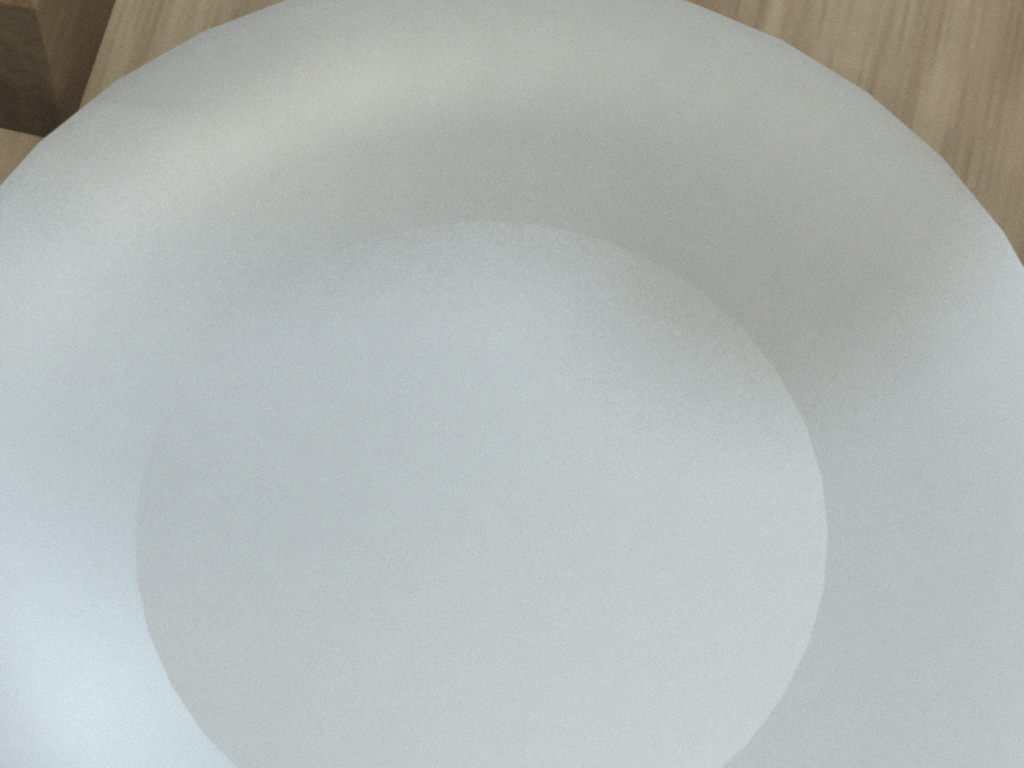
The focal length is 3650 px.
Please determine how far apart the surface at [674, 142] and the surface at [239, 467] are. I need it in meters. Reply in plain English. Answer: Estimated: 0.103 metres.
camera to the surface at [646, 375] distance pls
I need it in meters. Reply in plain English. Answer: Somewhere near 0.677 metres.
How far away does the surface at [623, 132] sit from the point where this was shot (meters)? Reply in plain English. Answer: Depth: 0.691 metres.
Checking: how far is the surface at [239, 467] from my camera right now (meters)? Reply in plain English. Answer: I'd estimate 0.669 metres.
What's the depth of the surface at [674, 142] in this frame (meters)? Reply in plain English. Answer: Close to 0.689 metres.
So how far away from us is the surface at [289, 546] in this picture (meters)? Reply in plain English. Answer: Roughly 0.662 metres from the viewpoint.
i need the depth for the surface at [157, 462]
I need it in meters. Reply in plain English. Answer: It's roughly 0.670 metres from the lens.
